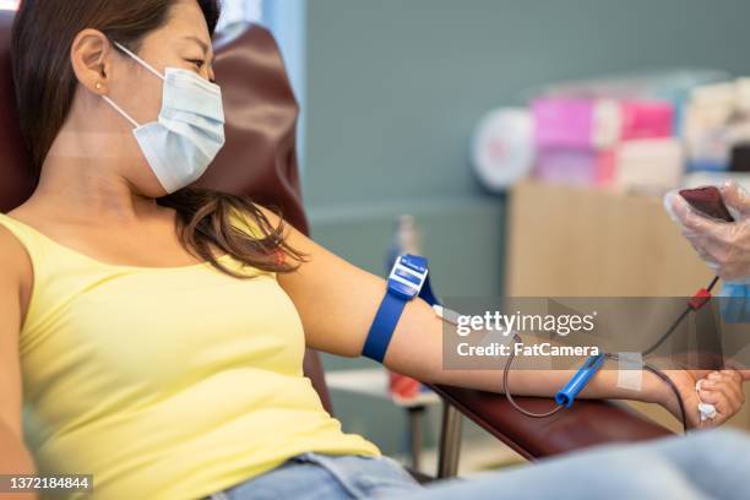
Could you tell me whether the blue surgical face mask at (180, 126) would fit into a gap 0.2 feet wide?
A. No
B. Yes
A
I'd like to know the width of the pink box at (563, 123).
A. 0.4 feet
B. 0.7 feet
A
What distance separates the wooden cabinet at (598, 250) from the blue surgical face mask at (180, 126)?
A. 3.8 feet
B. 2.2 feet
A
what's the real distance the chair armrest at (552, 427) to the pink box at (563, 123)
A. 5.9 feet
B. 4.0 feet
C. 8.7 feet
B
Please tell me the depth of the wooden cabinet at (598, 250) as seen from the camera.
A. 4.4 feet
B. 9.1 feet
B
